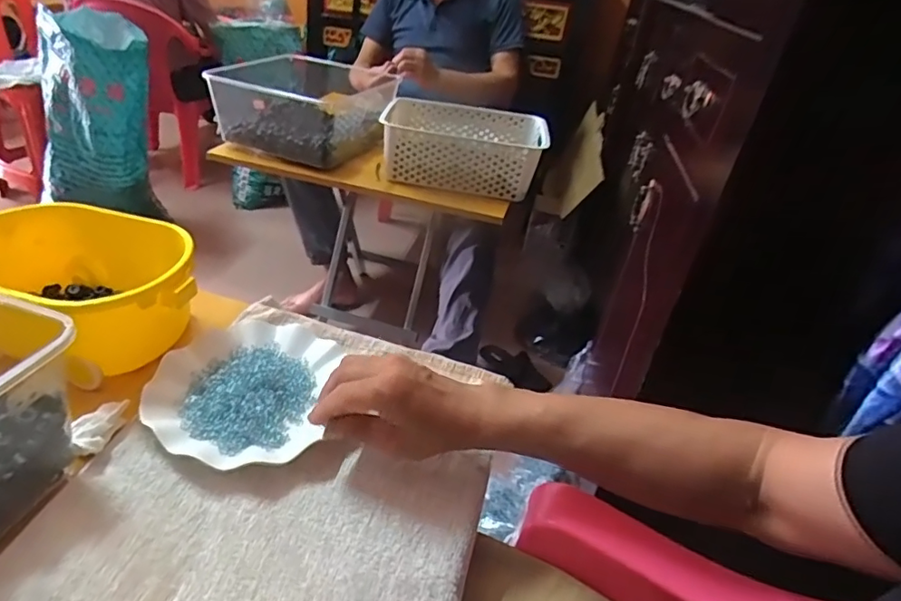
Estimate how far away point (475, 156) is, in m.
1.017
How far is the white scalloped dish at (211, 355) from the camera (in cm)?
51.1
